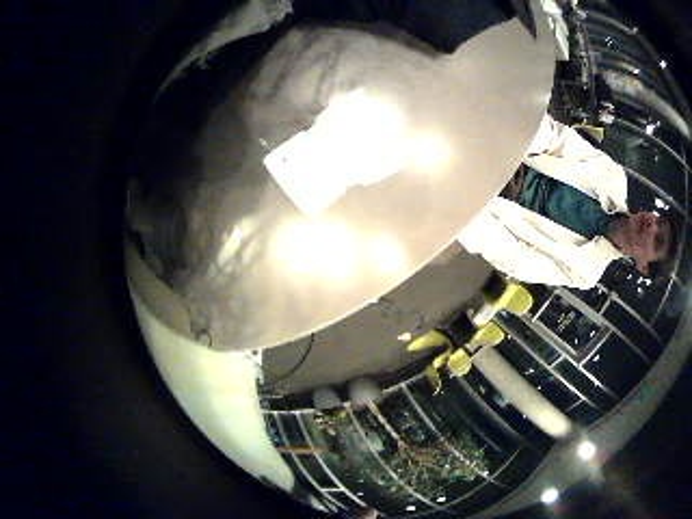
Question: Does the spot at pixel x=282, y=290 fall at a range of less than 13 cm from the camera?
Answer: yes

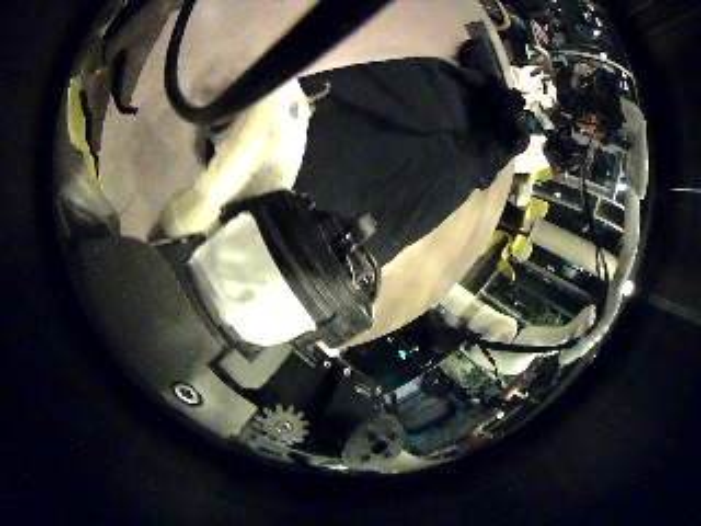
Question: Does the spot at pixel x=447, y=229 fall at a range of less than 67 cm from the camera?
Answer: yes

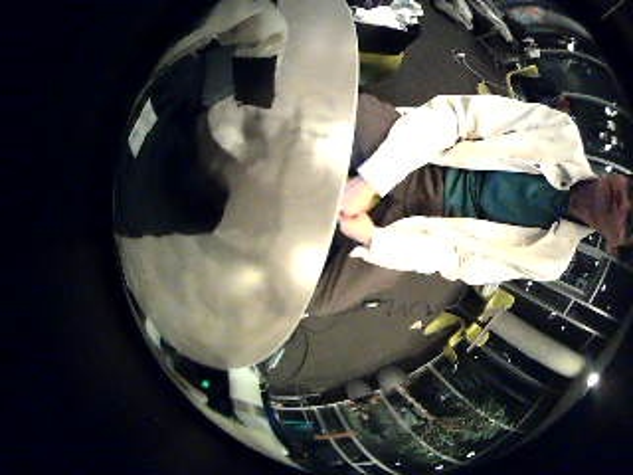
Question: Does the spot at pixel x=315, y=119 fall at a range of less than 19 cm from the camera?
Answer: yes

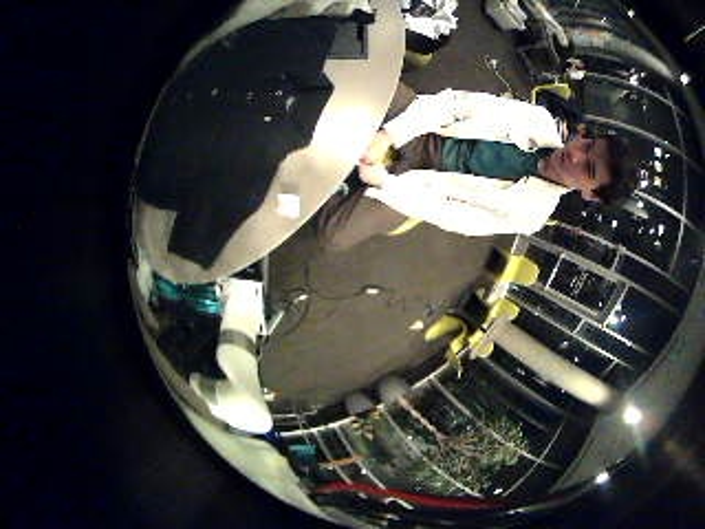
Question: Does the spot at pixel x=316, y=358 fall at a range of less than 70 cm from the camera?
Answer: no

